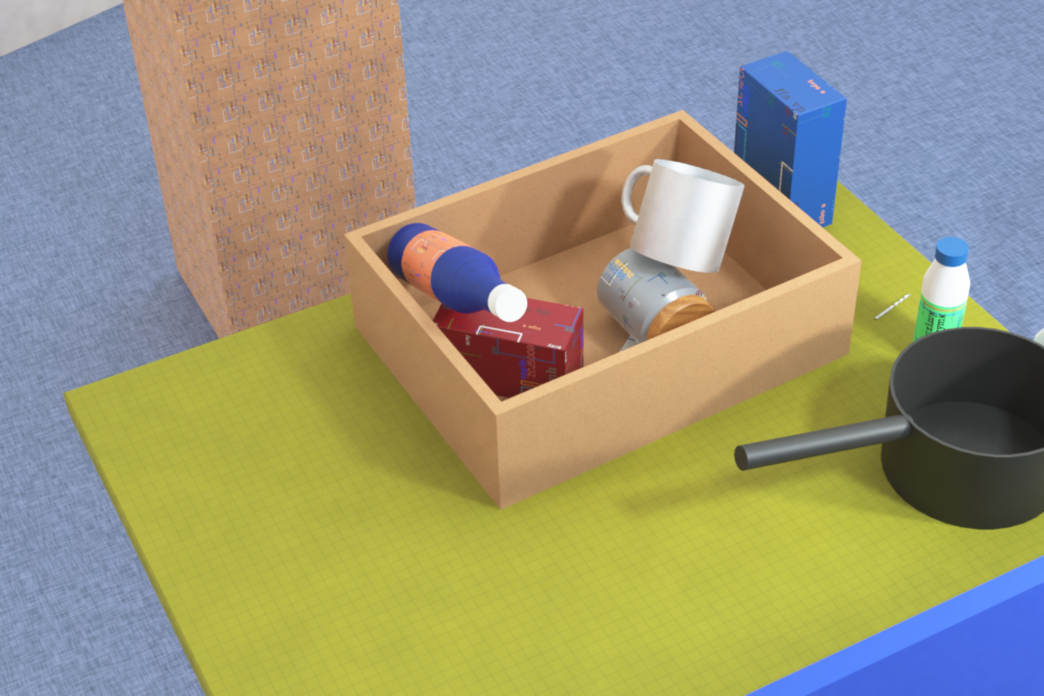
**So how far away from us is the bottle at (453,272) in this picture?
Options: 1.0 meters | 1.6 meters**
1.6 meters

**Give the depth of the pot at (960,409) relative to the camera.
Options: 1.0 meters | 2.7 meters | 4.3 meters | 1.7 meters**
1.7 meters

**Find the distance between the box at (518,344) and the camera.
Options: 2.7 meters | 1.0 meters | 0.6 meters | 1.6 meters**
1.6 meters

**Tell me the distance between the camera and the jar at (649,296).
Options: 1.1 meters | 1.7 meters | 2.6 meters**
1.7 meters

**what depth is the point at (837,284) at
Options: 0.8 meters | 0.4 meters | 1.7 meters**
1.7 meters

